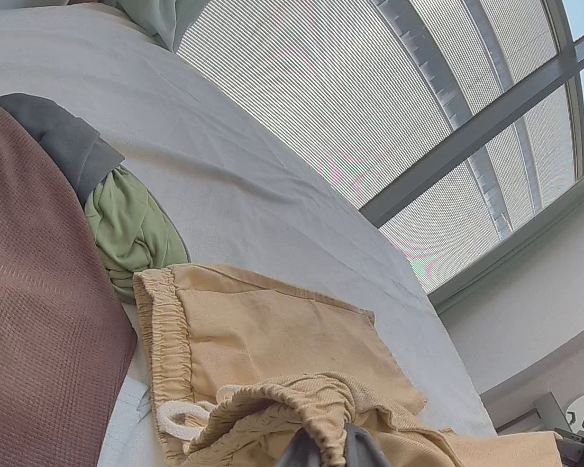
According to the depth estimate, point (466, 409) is 63.7 centimetres from the camera.
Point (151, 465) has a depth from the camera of 13.4 centimetres.
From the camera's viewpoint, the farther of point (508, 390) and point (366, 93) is point (508, 390).
